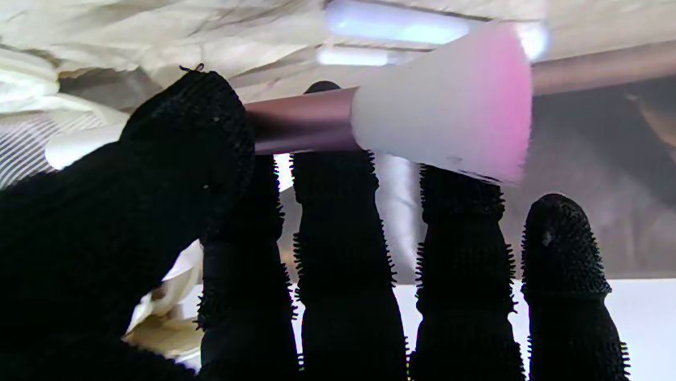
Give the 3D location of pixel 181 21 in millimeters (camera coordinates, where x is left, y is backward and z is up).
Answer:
(62, -179, 68)

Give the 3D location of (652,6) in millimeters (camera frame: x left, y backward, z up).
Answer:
(-186, -241, 109)

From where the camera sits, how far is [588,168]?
413mm

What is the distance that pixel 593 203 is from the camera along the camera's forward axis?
411 mm

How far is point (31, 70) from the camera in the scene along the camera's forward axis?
191 millimetres

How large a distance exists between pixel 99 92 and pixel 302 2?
0.444ft

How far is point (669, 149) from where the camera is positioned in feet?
1.257

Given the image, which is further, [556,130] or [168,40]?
[556,130]

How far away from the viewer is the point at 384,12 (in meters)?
0.181

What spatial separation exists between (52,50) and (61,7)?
0.190 feet

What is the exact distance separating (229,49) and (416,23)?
97mm

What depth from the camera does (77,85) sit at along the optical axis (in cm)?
23.7

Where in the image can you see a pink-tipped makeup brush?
(435, 104)

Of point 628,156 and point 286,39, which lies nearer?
point 286,39

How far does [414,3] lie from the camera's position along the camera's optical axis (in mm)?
190

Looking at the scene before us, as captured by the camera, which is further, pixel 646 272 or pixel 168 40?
pixel 646 272

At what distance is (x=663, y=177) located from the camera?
0.385m

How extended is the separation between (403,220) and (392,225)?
0.015 m
